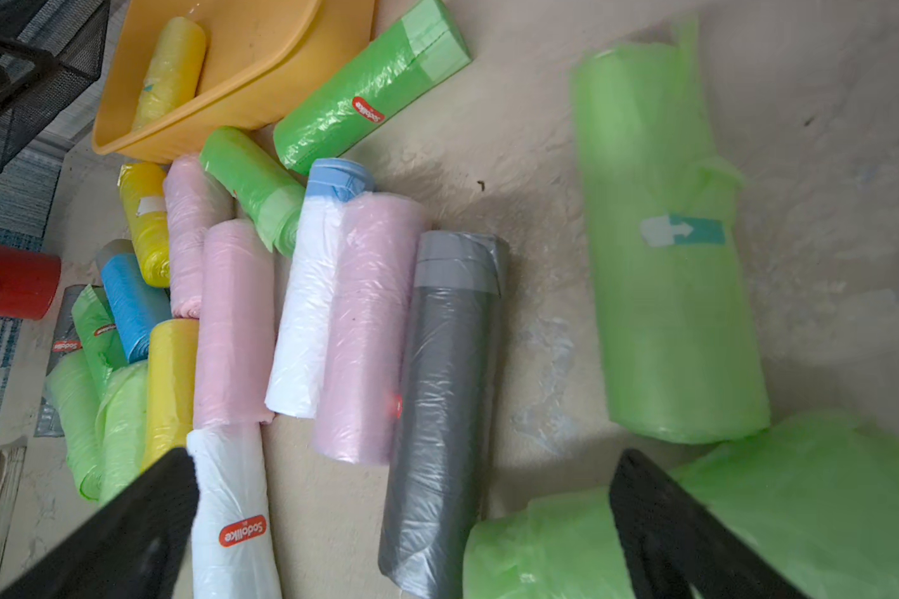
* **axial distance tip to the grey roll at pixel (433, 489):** 59 mm
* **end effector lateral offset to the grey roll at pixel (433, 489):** Right: 12 mm
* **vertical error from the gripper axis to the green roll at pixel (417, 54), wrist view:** Up: 65 mm
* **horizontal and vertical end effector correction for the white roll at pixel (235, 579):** Left: 97 mm, then down: 182 mm
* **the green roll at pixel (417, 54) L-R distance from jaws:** Right: 6 mm
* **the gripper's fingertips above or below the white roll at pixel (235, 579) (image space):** Above
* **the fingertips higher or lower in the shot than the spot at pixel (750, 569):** Higher
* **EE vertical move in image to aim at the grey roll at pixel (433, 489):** Down
